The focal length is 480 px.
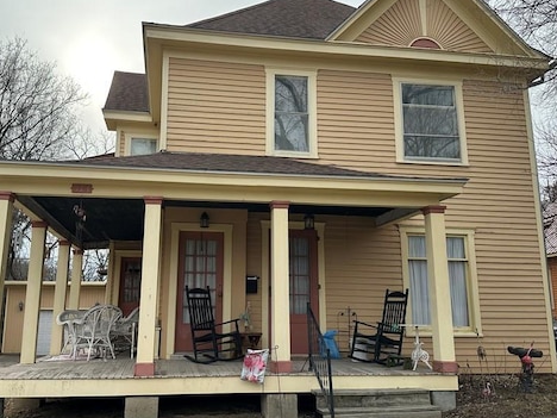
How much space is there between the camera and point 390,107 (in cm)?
843

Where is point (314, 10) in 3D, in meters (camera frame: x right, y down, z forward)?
(0.74, -4.10, 9.85)

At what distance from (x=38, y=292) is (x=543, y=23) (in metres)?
7.80

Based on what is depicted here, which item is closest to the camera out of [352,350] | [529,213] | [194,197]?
[194,197]

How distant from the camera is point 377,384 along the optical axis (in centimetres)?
584

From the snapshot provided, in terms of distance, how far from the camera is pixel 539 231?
8.56 metres

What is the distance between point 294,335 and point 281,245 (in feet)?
7.06

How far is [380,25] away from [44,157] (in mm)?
15902

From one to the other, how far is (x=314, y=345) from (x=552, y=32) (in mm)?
5443

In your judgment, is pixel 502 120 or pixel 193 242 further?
pixel 502 120

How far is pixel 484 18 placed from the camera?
900cm

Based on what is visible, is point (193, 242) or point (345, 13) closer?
point (193, 242)

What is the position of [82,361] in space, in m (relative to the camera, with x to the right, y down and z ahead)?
(-2.81, 2.18, 6.74)

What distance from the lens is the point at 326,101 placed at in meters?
8.18

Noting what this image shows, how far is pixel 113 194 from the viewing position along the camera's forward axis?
226 inches

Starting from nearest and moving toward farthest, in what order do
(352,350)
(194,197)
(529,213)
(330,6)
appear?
(194,197)
(352,350)
(529,213)
(330,6)

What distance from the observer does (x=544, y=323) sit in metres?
8.36

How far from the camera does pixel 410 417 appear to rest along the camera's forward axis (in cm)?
557

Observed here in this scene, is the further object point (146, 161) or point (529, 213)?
point (529, 213)

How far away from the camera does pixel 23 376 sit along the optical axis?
17.0 ft

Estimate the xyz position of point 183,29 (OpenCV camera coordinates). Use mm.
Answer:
(-1517, -2875, 7507)

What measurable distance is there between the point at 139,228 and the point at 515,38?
25.2ft

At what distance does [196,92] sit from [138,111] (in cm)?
315
